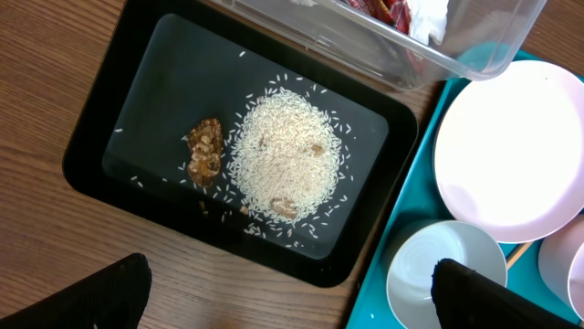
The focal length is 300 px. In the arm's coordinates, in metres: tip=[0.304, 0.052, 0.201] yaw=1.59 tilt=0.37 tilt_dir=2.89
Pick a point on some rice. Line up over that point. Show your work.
Rice: at (286, 127)
Going straight down, the gripper lands at: (271, 179)
Error right in the picture ≈ 0.014 m
Error up in the picture ≈ 0.051 m
Picture right, in the arm's axes = (cos(yaw), sin(yaw)) = (cos(1.59), sin(1.59)) = (-0.019, 1.000)
Picture up, in the arm's axes = (-sin(yaw), cos(yaw)) = (-1.000, -0.019)
Move = error right × picture right + error up × picture up = 0.014 × (-0.019, 1.000) + 0.051 × (-1.000, -0.019) = (-0.051, 0.013) m
Goal = tip + move = (0.304, 0.052) + (-0.051, 0.013) = (0.253, 0.065) m
Distance to move = √((-0.051)² + 0.013²) = 0.053 m
Lined up to begin with (within 0.02 m)? 0.053 ≥ 0.02, so no
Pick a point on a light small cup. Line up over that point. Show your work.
Light small cup: at (431, 241)
Going straight down, the gripper lands at: (271, 179)
Error right in the picture ≈ 0.170 m
Error up in the picture ≈ -0.068 m
Picture right, in the arm's axes = (cos(yaw), sin(yaw)) = (cos(1.59), sin(1.59)) = (-0.019, 1.000)
Picture up, in the arm's axes = (-sin(yaw), cos(yaw)) = (-1.000, -0.019)
Move = error right × picture right + error up × picture up = 0.170 × (-0.019, 1.000) + (-0.068) × (-1.000, -0.019) = (0.065, 0.171) m
Goal = tip + move = (0.304, 0.052) + (0.065, 0.171) = (0.369, 0.223) m
Distance to move = √(0.065² + 0.171²) = 0.183 m
Lined up to begin with (within 0.02 m)? 0.183 ≥ 0.02, so no
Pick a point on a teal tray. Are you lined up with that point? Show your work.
Teal tray: at (418, 205)
Going straight down, the gripper lands at: (271, 179)
Error right in the picture ≈ 0.156 m
Error up in the picture ≈ -0.030 m
Picture right, in the arm's axes = (cos(yaw), sin(yaw)) = (cos(1.59), sin(1.59)) = (-0.019, 1.000)
Picture up, in the arm's axes = (-sin(yaw), cos(yaw)) = (-1.000, -0.019)
Move = error right × picture right + error up × picture up = 0.156 × (-0.019, 1.000) + (-0.030) × (-1.000, -0.019) = (0.027, 0.157) m
Goal = tip + move = (0.304, 0.052) + (0.027, 0.157) = (0.331, 0.209) m
Distance to move = √(0.027² + 0.157²) = 0.159 m
Lined up (within 0.02 m)? 0.159 ≥ 0.02, so no
